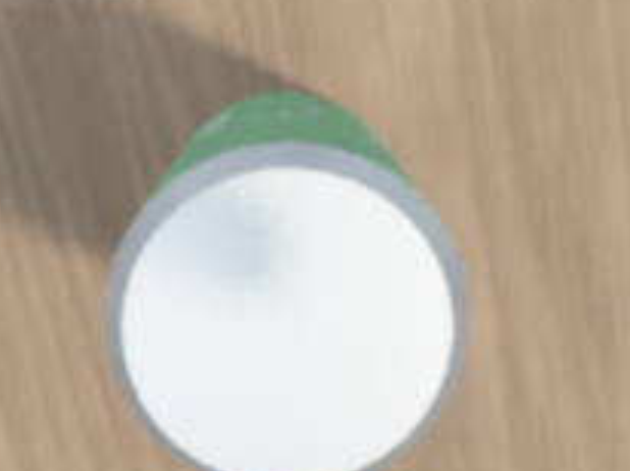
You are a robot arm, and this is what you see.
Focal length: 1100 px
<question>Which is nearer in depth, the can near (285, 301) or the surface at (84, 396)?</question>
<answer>Closer: the can near (285, 301)</answer>
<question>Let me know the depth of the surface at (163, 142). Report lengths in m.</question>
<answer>Close to 0.309m.</answer>
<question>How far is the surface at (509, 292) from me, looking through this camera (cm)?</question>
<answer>That's 32.0cm.</answer>
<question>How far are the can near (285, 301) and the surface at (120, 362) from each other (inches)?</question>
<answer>approx 1.3in</answer>
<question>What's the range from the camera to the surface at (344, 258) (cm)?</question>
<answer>Roughly 19.1cm from the viewpoint.</answer>
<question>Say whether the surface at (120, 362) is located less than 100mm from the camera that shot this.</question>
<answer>No</answer>
